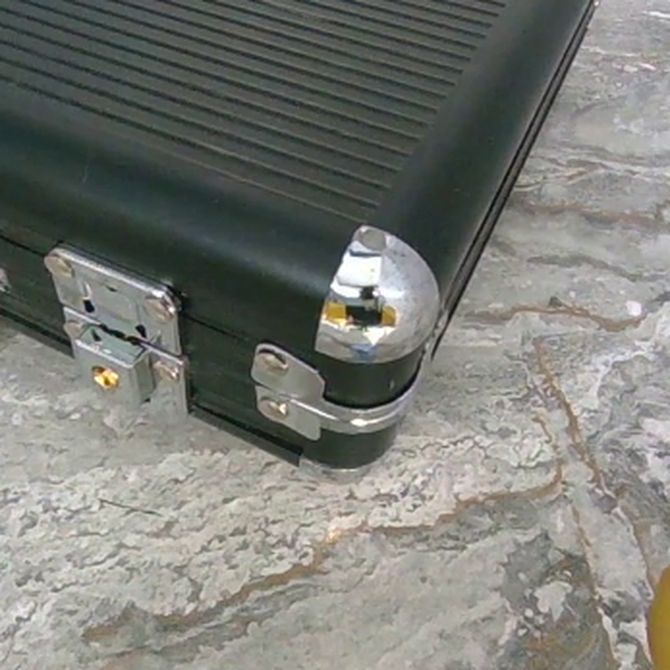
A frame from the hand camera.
Tool tip moves 30 millimeters along its heading. Still short of the black latched case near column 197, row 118 afterwards? True or false? -> True
How big a vertical shift, in the end effector's frame, aims the gripper at the black latched case (millimeters)? Reply in plain English. -> A correction of 47 millimeters up.
The black latched case: left or right of the hand? Reply in plain English. -> Left, as far as I can tell.
